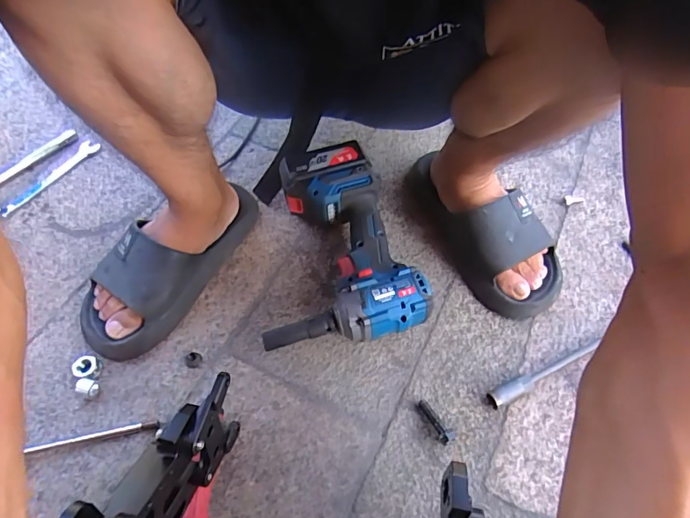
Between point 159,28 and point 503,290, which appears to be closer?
point 159,28

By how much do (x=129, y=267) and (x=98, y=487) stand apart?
0.722 feet

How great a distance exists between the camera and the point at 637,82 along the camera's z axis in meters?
0.214

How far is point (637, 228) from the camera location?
0.235m

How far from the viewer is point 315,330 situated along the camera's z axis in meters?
0.485

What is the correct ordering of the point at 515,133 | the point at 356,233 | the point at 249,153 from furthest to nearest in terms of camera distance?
1. the point at 249,153
2. the point at 356,233
3. the point at 515,133

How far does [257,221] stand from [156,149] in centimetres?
22.0

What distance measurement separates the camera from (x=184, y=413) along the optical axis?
1.234ft

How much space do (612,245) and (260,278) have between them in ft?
1.451

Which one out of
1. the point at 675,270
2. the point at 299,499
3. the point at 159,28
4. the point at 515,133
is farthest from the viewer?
the point at 299,499

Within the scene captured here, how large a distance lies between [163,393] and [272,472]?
144 millimetres

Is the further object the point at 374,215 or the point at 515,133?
the point at 374,215

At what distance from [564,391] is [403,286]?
20.1cm

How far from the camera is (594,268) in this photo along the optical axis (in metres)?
0.561

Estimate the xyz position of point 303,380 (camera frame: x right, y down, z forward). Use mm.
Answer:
(-45, 131, 494)

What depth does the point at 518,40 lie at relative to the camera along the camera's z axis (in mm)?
271

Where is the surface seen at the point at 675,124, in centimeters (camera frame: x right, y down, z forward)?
(14.2, -5.8, 19.7)

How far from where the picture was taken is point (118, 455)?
0.454 metres

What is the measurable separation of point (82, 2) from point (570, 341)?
0.528m

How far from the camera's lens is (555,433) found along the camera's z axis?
459 millimetres

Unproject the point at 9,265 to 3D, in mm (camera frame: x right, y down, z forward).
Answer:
(-213, 4, 291)

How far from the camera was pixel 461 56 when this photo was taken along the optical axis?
12.11 inches

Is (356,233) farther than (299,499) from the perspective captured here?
Yes
